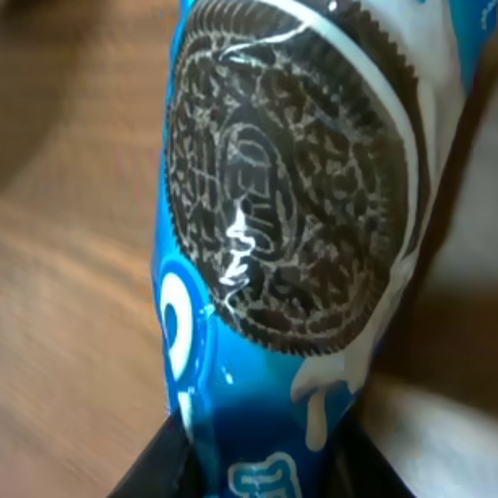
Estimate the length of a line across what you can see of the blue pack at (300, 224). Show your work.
Actual size ≈ 3.6 cm
Edges: (158, 209), (420, 238)
Size in pixels = √((420 - 158)² + (238 - 209)²) = 264 px
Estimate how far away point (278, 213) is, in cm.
6.3
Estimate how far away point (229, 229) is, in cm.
6.4
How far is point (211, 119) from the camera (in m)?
0.06
